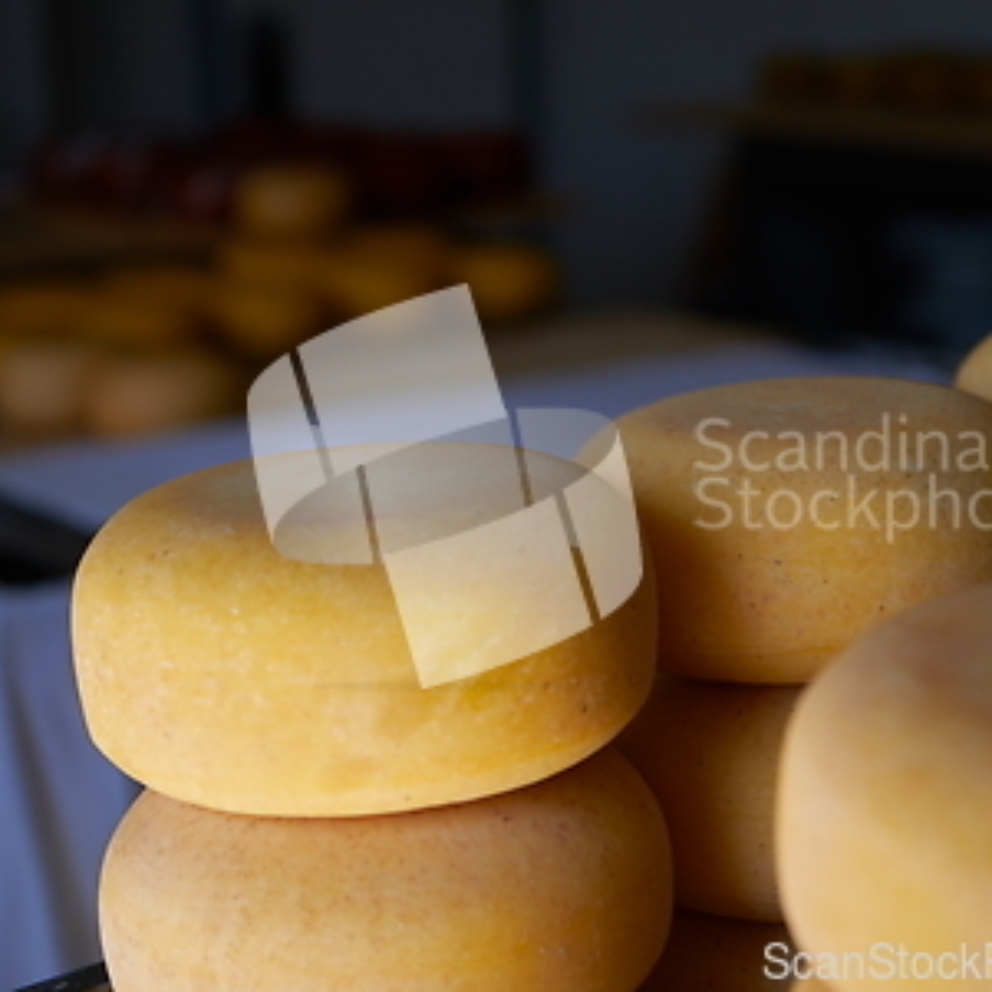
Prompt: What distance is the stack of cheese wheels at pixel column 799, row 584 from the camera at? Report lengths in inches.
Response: 49.9 in

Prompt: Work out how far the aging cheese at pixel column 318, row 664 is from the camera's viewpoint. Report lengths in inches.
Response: 44.5 in

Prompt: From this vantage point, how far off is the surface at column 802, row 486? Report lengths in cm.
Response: 127.1 cm

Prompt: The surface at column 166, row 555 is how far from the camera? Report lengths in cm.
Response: 117.4 cm

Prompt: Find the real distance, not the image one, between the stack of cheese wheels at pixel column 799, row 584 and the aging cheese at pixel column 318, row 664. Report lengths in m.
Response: 0.260 m

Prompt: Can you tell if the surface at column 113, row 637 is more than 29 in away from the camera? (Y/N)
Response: Y

